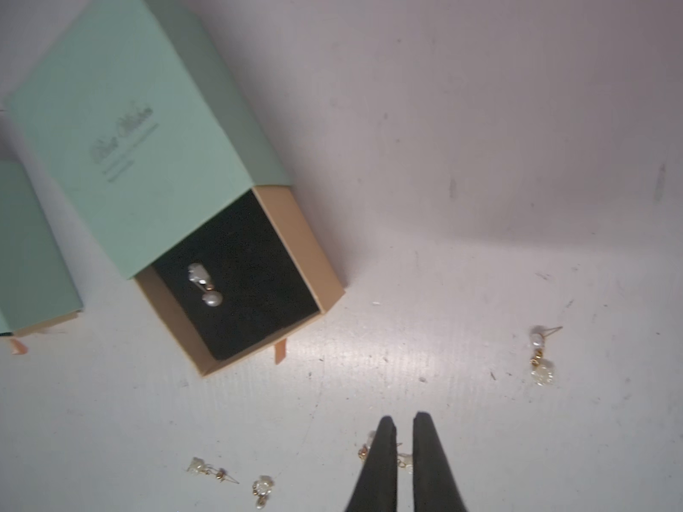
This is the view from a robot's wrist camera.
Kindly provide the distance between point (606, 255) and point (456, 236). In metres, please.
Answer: 0.077 metres
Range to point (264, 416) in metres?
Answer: 0.207 metres
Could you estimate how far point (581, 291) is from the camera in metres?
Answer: 0.141 metres
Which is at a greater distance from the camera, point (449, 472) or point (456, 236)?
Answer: point (456, 236)
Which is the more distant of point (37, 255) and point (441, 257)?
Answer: point (37, 255)
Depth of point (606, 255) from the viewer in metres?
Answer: 0.135 metres
